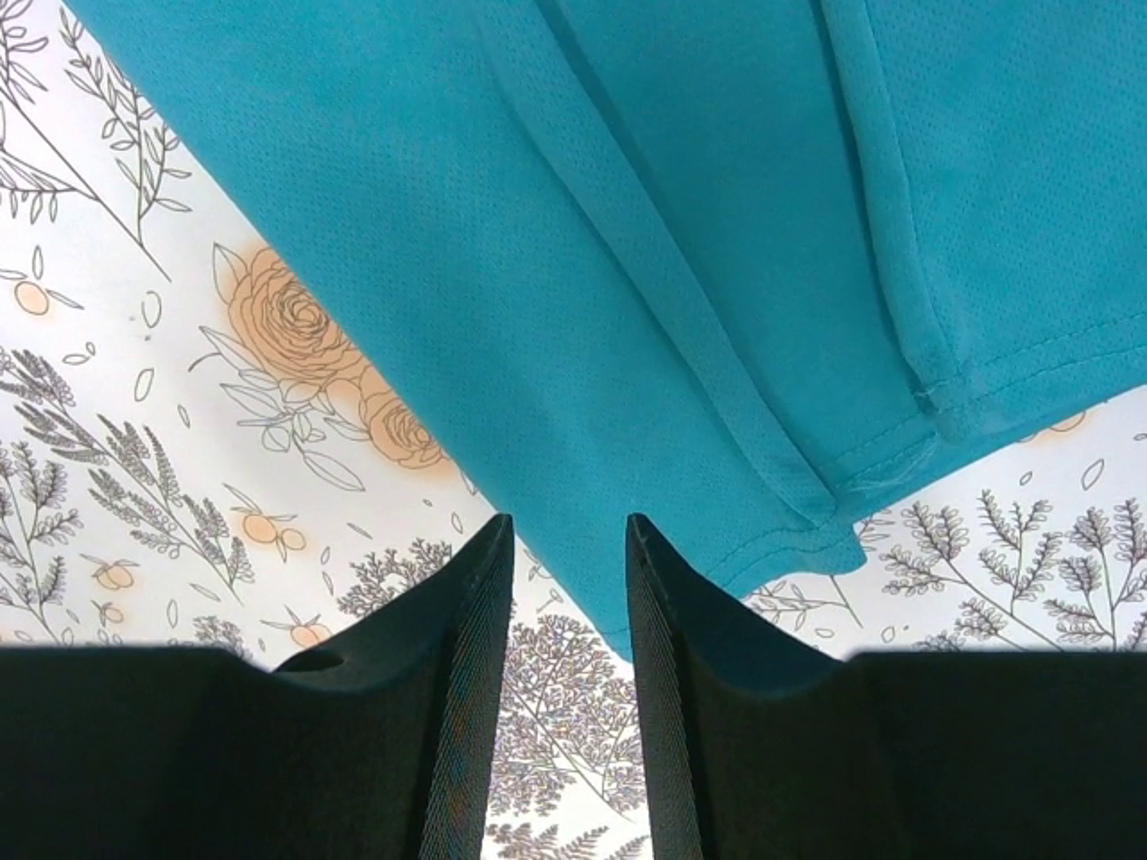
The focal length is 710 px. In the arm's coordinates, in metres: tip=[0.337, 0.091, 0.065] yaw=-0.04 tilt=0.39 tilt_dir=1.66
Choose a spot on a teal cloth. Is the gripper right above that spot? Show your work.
Teal cloth: pixel (723, 269)
Where the gripper would land: (579, 422)
Error right in the image: about 0.035 m
Error up in the image: about 0.043 m
Image right, in the arm's axes = (cos(yaw), sin(yaw)) = (cos(-0.04), sin(-0.04)) = (0.999, -0.040)
Image up, in the arm's axes = (-sin(yaw), cos(yaw)) = (0.040, 0.999)
Move = error right * image right + error up * image up = 0.035 * (0.999, -0.040) + 0.043 * (0.040, 0.999) = (0.037, 0.042) m
Goal = tip + move = (0.337, 0.091) + (0.037, 0.042) = (0.374, 0.133) m
Length of the move = sqrt(0.037^2 + 0.042^2) = 0.056 m
Lined up (within 0.02 m)? 0.056 >= 0.02, so no
